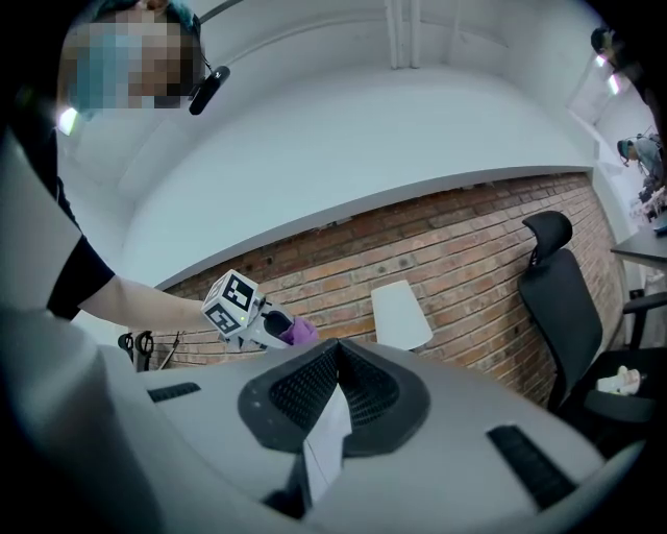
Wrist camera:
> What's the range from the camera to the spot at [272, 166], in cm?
It's about 63.9 cm away.
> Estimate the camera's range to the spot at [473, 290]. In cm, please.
That's 47.2 cm.
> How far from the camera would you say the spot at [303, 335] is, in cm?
27.9 cm.
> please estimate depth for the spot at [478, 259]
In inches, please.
Roughly 19.4 in from the viewpoint.
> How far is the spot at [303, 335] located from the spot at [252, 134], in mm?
Roughly 1211 mm.
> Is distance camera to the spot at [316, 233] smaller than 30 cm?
No
